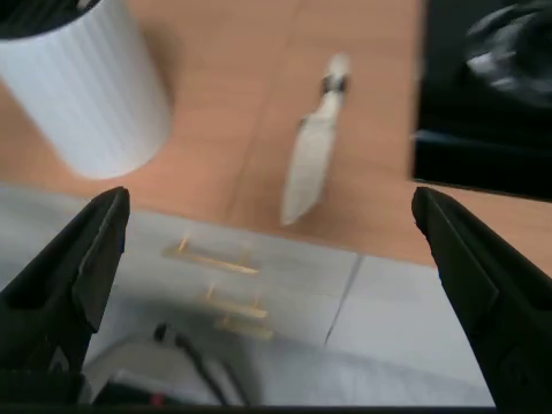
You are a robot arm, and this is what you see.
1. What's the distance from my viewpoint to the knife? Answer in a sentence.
In camera coordinates, the knife has a depth of 466 millimetres.
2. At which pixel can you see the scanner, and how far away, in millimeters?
No scanner in view, so I can't say.
